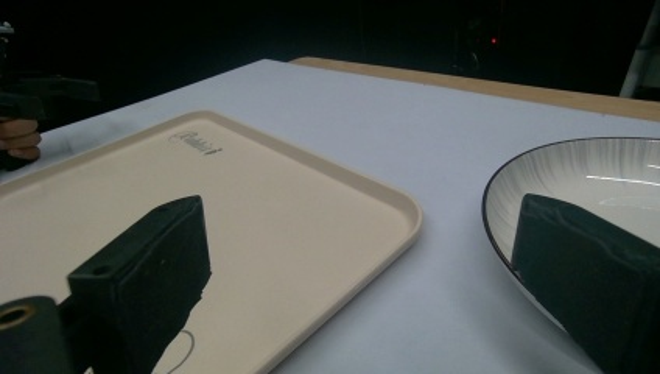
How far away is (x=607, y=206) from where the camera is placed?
0.219 metres

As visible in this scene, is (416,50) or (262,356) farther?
(416,50)

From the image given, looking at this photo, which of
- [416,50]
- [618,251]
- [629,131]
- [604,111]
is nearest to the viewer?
[618,251]

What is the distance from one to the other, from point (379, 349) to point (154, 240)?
13.5 cm

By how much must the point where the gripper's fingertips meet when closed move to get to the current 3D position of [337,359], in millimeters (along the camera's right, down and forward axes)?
(-5, 78, 52)

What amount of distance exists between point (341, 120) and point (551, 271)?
33.6cm

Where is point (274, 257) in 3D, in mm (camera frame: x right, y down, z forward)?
(-36, 47, 225)

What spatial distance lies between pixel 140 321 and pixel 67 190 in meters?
0.372

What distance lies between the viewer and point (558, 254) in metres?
0.074

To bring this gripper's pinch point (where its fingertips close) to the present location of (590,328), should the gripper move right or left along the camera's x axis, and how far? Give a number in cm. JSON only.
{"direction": "right", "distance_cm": 4.4}

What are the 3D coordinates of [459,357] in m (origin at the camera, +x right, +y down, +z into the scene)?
(0.061, 0.080, 0.157)

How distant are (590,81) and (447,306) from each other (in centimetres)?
159.8

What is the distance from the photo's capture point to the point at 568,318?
7.3 cm

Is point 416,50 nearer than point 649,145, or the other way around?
point 649,145

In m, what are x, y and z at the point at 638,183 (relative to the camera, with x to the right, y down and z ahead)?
(0.204, -0.002, 0.221)

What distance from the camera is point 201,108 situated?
508 mm

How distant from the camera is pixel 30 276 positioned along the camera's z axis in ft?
0.798

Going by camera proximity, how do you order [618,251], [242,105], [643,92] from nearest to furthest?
[618,251] → [242,105] → [643,92]

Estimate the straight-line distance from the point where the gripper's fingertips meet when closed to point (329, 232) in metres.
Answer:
0.128

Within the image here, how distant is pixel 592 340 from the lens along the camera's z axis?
0.223 ft

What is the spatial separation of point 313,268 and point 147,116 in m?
0.434

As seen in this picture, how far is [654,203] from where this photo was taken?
217mm

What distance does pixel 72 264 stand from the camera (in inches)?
9.78

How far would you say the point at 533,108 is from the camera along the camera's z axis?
347mm

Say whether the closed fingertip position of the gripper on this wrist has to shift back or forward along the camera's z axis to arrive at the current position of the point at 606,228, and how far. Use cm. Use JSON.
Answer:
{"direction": "back", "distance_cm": 4.3}

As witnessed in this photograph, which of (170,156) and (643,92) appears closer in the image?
(170,156)

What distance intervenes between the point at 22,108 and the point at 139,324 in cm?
40.5
